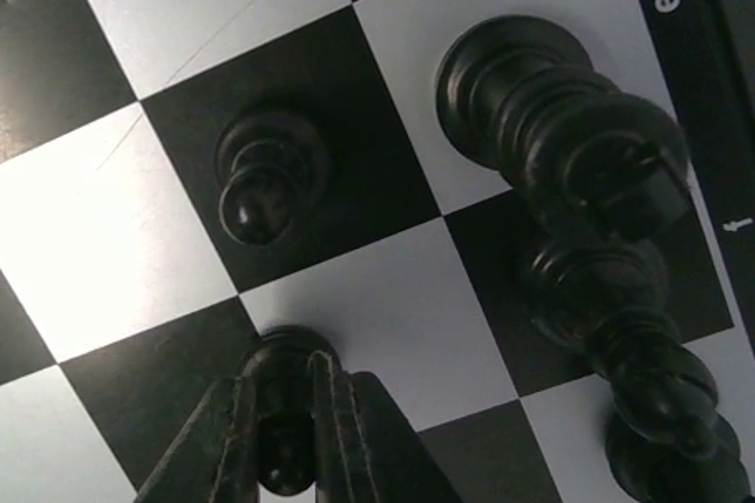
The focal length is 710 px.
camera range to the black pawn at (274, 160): 8.6 centimeters.
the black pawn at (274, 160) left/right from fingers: 0.3 centimeters to the left.
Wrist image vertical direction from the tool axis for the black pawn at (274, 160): Up.
